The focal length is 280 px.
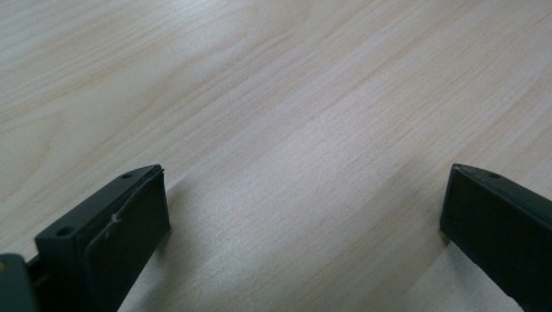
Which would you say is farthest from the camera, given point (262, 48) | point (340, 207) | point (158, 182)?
point (262, 48)

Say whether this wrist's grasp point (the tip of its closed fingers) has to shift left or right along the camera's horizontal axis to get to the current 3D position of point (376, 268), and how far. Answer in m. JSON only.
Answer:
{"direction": "right", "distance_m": 0.024}

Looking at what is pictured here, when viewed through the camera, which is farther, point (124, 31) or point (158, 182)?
point (124, 31)

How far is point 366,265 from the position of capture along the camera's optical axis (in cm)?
9.3

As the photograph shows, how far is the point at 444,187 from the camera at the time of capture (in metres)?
0.102

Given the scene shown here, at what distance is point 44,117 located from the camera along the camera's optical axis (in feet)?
0.363

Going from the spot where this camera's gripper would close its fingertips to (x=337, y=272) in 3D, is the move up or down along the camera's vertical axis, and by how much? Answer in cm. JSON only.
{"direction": "down", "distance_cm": 3.1}

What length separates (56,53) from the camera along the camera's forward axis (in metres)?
0.122

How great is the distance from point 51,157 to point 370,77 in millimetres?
129

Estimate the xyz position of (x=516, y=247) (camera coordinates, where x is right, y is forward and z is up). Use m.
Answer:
(0.054, 0.063, -0.021)

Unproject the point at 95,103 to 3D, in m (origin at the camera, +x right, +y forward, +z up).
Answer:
(-0.073, 0.113, 0.021)

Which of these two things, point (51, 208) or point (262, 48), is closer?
point (51, 208)

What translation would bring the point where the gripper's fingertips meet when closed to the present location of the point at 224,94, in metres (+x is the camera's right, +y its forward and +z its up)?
(-0.031, 0.002, 0.033)

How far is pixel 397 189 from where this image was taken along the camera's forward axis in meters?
0.102

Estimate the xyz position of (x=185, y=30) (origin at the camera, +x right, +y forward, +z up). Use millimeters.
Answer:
(-41, 127, 57)

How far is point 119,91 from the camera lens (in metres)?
0.115

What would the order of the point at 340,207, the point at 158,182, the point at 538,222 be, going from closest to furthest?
the point at 538,222, the point at 158,182, the point at 340,207

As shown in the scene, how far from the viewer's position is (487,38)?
12.7cm

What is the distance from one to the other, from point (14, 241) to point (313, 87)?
0.120m

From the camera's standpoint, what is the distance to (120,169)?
4.08 inches

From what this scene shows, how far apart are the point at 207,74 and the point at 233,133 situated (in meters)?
0.030

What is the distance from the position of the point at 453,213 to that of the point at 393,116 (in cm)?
4.5

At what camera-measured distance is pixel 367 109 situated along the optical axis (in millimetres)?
113

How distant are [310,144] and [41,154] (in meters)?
0.102

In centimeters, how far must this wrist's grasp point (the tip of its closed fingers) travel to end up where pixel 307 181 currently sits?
1.1

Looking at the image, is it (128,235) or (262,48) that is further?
(262,48)

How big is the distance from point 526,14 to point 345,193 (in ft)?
0.413
